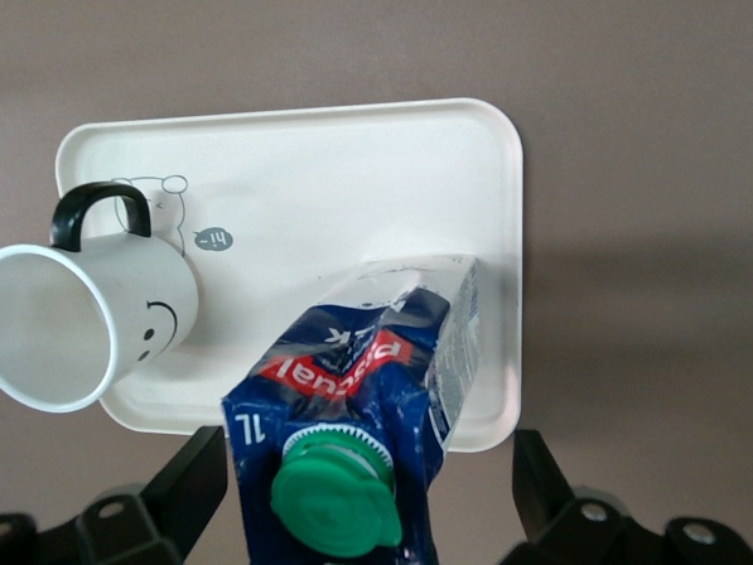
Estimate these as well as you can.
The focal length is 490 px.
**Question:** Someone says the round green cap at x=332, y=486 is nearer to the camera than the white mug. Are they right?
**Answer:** yes

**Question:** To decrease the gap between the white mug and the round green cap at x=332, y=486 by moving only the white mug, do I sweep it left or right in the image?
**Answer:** right

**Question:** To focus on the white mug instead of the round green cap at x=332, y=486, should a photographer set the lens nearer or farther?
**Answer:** farther

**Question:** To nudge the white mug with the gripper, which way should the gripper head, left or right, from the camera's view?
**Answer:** left

